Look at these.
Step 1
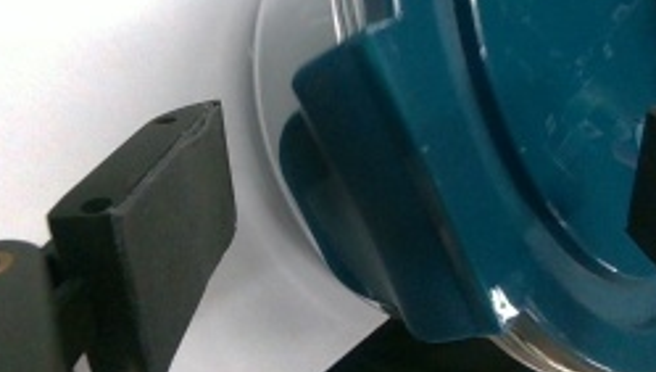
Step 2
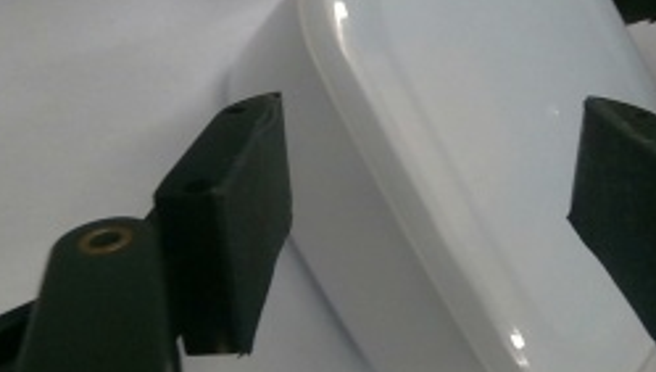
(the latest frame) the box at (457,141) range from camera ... 12 cm.
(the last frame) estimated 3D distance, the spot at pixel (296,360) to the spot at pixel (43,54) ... 10 cm.
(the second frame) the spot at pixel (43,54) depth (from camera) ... 14 cm.
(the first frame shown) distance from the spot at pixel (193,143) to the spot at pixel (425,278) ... 4 cm.
